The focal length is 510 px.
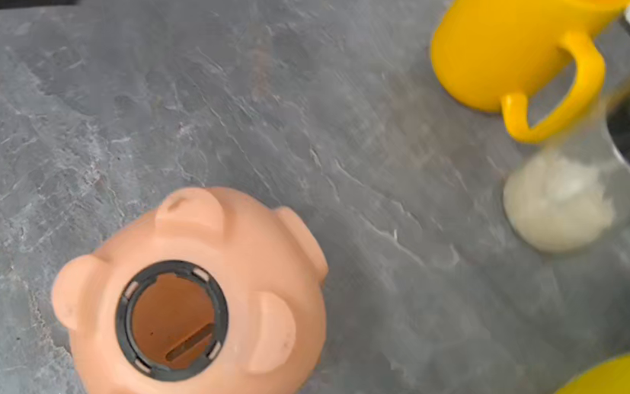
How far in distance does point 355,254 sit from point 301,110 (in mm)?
101

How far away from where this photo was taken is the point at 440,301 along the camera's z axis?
0.332 m

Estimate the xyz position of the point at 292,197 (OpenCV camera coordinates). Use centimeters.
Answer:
(-1.7, 0.1, 33.4)

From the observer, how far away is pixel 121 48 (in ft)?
1.129

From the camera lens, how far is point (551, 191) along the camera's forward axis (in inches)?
13.38

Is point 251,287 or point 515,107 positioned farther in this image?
point 515,107

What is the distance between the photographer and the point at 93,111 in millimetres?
318

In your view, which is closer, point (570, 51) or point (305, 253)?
point (305, 253)

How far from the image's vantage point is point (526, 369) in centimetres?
32.9

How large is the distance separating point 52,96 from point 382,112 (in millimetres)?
224

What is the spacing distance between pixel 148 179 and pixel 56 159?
0.059 metres

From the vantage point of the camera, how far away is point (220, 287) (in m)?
0.194

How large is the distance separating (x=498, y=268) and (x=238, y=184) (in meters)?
0.172

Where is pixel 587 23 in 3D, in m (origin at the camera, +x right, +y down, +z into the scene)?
(0.141, -0.085, 0.326)

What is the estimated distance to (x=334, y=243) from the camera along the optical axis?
1.076ft

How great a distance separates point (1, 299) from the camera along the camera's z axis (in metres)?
0.253

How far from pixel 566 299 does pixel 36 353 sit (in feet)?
1.060

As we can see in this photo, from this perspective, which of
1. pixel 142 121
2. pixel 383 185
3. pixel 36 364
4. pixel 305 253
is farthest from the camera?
pixel 383 185

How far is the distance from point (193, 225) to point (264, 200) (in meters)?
0.134

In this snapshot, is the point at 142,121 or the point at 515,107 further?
the point at 515,107

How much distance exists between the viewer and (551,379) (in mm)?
331

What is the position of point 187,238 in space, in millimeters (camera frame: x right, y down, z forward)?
(-51, 15, 194)

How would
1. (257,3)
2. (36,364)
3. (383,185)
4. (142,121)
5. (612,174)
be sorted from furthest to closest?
(257,3), (383,185), (142,121), (612,174), (36,364)
